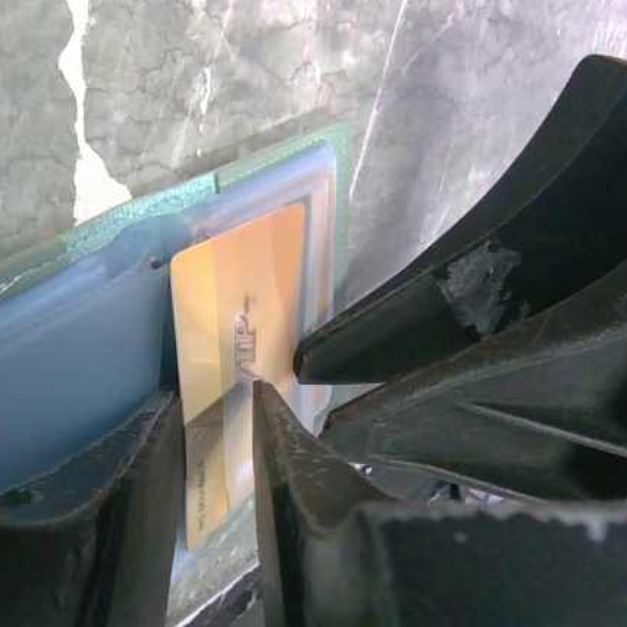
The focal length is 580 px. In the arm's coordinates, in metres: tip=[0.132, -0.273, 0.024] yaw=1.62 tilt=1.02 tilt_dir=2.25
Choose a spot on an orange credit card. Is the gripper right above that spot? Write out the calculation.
Orange credit card: pixel (243, 295)
Spot straight below the gripper: (221, 390)
Gap right in the image ≈ 0.009 m
Gap up in the image ≈ 0.024 m
Image right, in the arm's axes = (cos(yaw), sin(yaw)) = (cos(1.62), sin(1.62)) = (-0.049, 0.999)
Image up, in the arm's axes = (-sin(yaw), cos(yaw)) = (-0.999, -0.049)
Move = gap right × image right + gap up × image up = 0.009 × (-0.049, 0.999) + 0.024 × (-0.999, -0.049) = (-0.024, 0.008) m
New position = tip + move = (0.132, -0.273) + (-0.024, 0.008) = (0.108, -0.265) m
Distance to move = √((-0.024)² + 0.008²) = 0.025 m
Lined up (within 0.02 m)? 0.025 ≥ 0.02, so no
